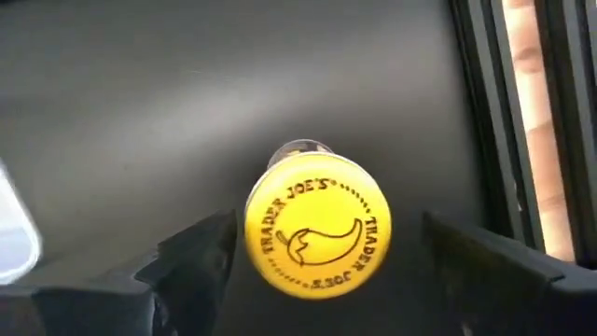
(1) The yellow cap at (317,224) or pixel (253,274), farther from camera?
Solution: pixel (253,274)
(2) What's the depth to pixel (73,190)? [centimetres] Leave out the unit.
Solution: 20.4
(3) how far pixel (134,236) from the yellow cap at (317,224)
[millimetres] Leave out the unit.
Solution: 171
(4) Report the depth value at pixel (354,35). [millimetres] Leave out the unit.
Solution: 194
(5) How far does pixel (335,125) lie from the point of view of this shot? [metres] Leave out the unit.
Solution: 0.202
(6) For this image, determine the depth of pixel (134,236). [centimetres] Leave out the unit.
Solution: 20.9
